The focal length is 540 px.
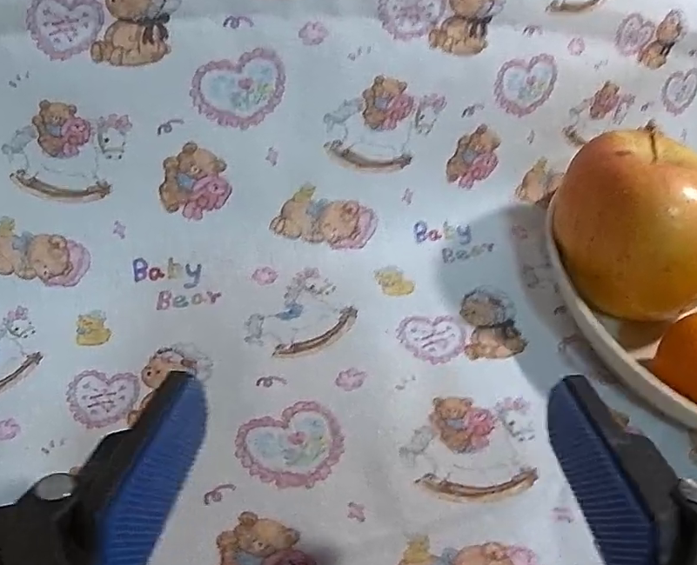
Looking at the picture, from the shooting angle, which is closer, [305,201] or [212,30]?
[212,30]

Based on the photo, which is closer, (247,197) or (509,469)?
(509,469)

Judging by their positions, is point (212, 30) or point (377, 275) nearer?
point (212, 30)

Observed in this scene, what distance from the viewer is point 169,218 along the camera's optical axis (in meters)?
0.22

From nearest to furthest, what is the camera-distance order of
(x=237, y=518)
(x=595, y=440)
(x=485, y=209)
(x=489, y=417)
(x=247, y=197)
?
(x=595, y=440) < (x=237, y=518) < (x=489, y=417) < (x=247, y=197) < (x=485, y=209)

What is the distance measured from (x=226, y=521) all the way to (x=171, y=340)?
8.0 cm

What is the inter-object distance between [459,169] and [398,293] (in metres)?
0.07

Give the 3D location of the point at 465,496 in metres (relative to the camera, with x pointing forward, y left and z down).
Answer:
(0.165, -0.038, 0.072)

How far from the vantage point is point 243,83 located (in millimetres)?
191

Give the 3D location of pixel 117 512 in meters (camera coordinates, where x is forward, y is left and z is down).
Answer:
(0.069, 0.034, 0.035)

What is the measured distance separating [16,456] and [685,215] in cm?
26.1

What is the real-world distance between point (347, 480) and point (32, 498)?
0.12 m

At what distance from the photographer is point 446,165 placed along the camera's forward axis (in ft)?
0.81

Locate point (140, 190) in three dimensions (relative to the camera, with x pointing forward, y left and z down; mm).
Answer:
(205, 86, -36)

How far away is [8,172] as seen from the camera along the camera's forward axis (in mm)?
178

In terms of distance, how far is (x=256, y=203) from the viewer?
0.740 feet

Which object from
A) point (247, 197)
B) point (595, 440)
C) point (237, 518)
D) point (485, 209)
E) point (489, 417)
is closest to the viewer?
point (595, 440)

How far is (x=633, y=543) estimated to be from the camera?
0.07 metres

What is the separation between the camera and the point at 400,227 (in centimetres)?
25.6

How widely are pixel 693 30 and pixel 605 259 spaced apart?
17.1 centimetres

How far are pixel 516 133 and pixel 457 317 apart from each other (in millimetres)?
99

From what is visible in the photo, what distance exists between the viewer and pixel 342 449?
0.18 metres

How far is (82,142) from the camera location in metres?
0.18
